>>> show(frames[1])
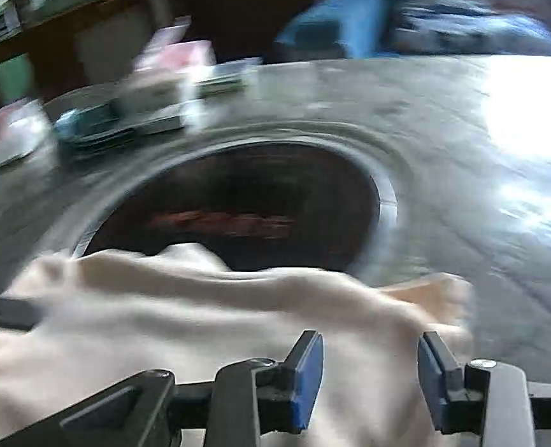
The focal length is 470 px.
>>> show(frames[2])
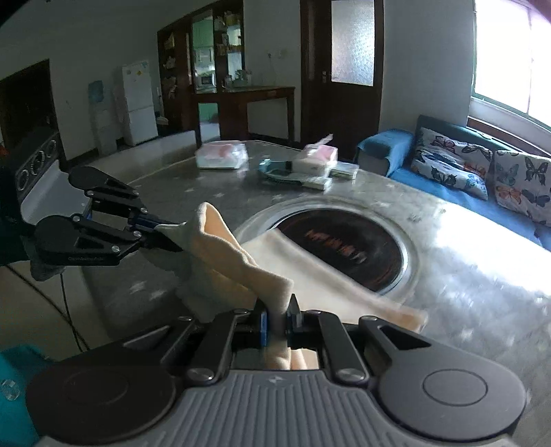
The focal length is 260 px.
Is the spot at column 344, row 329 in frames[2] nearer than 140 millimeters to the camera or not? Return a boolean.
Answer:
True
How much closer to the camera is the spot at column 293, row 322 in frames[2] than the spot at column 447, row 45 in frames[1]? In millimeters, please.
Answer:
1377 millimeters
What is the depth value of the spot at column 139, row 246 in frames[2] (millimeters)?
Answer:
Approx. 212 millimeters
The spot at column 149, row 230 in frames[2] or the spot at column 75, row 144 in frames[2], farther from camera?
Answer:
The spot at column 75, row 144 in frames[2]
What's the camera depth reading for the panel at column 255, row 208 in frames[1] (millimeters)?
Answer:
Approx. 340 millimeters
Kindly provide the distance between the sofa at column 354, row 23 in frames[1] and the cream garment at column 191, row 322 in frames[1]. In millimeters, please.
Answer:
Approx. 1412 millimeters
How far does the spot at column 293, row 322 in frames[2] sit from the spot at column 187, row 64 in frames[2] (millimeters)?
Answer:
Approx. 4741 millimeters
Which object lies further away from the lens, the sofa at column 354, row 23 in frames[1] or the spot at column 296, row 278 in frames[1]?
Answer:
The sofa at column 354, row 23 in frames[1]
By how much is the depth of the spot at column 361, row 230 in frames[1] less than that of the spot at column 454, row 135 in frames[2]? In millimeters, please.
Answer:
1200 millimeters
